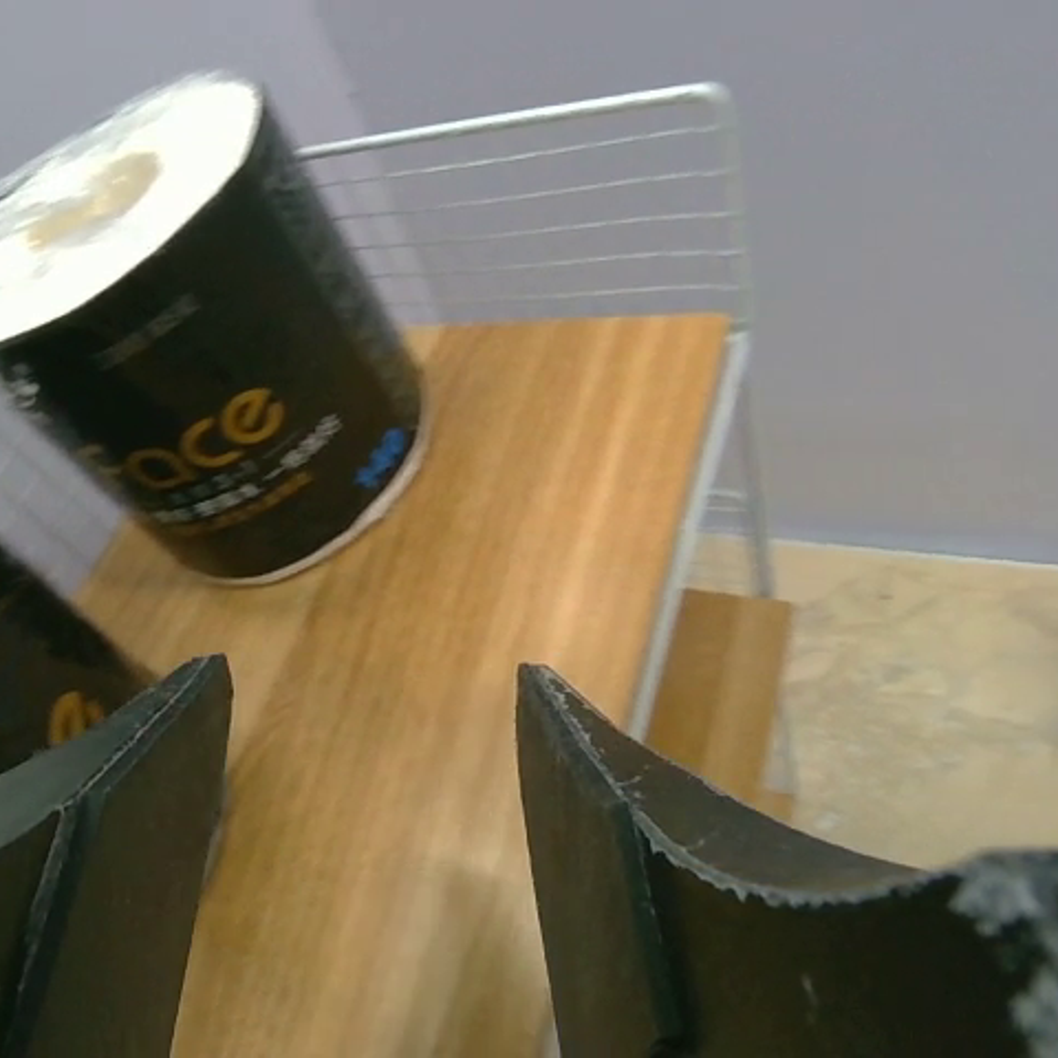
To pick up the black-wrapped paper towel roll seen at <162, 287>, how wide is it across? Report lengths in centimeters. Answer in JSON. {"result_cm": 8.8}
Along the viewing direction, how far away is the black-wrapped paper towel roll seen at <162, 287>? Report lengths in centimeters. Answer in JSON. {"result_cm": 18.5}
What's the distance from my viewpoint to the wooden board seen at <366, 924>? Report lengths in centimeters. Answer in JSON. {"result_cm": 18.5}
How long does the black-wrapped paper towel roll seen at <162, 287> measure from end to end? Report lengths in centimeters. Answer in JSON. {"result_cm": 13.3}
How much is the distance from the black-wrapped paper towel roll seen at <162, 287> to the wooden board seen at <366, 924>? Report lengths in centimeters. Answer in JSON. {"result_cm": 14.5}
